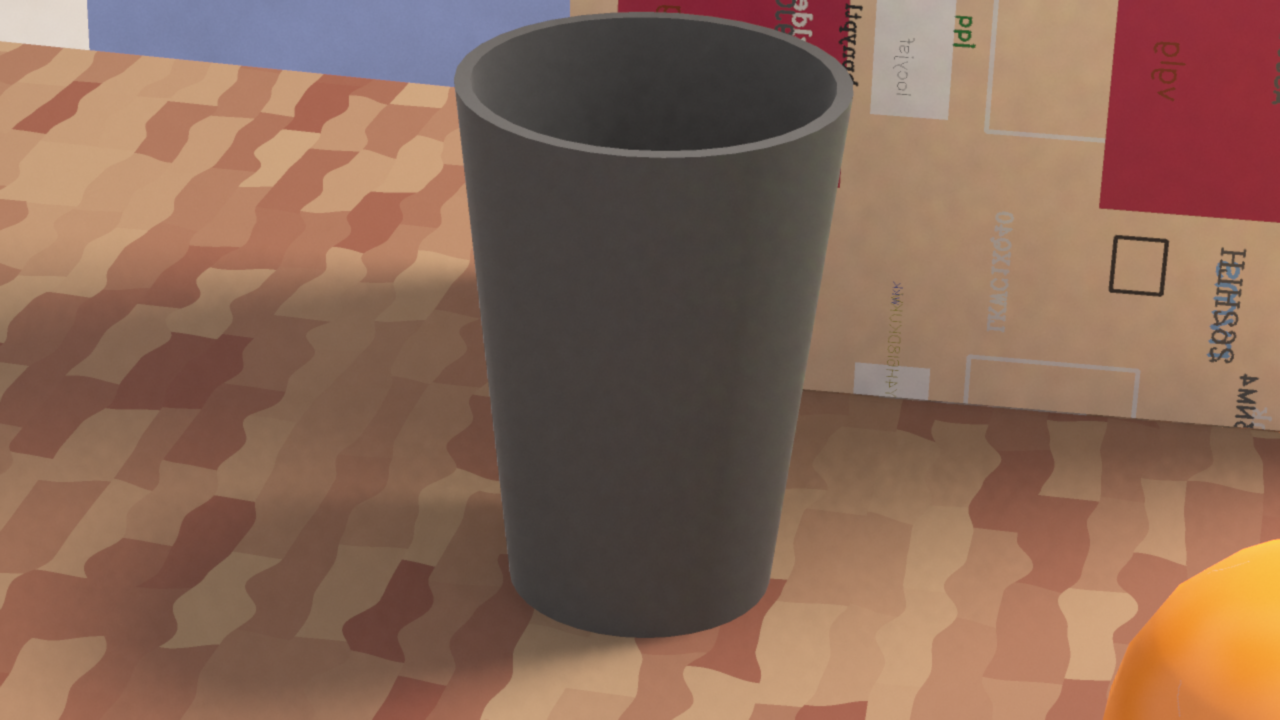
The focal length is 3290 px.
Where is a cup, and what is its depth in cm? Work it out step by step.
Pixel: (647, 301)
Opposite edges: (645, 12), (715, 626)
Apparent size = √((715 - 645)² + (626 - 12)²) = 618 px
Actual size ≈ 11.9 cm
Distance from the camera = focal length · actual size / apparent size = 3290 · 11.9 / 618 = 63.4 cm
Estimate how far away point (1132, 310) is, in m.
0.70
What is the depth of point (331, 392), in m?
0.72
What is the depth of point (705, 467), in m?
0.61
